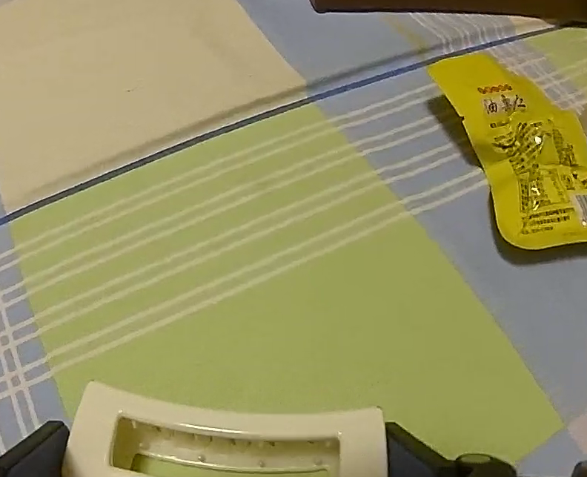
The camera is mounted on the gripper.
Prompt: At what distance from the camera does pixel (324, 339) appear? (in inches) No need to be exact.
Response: 7 in from the camera.

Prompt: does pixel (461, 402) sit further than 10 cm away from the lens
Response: Yep.

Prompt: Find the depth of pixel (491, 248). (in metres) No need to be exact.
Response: Its depth is about 0.21 m.

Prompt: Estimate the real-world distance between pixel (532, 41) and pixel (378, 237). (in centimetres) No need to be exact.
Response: Roughly 18 cm in a straight line.

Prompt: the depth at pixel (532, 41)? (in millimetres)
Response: 292 mm.

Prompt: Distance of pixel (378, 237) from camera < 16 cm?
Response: Nope.

